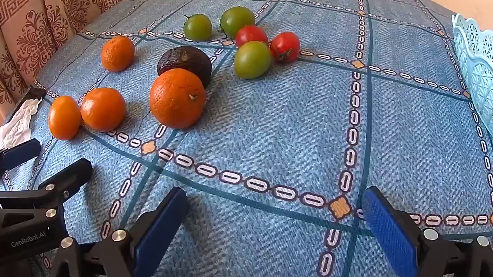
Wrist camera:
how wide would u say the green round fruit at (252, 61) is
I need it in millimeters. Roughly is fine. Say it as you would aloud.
twenty-eight millimetres
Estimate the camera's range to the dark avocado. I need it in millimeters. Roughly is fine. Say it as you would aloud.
one hundred thirty-four millimetres
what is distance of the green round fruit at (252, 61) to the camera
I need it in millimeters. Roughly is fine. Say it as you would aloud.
one hundred fifty-one millimetres
